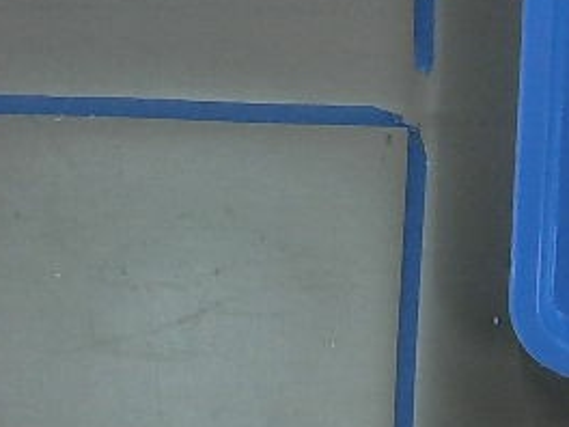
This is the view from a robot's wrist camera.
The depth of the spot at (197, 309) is 0.530 meters.
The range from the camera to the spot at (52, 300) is 0.539 meters.
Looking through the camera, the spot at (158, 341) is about 0.534 meters away.
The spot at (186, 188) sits 0.526 meters from the camera.
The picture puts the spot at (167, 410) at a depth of 0.536 meters.
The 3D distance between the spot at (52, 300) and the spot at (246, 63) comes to 0.164 meters.
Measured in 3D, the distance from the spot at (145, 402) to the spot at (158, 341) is 0.034 meters.
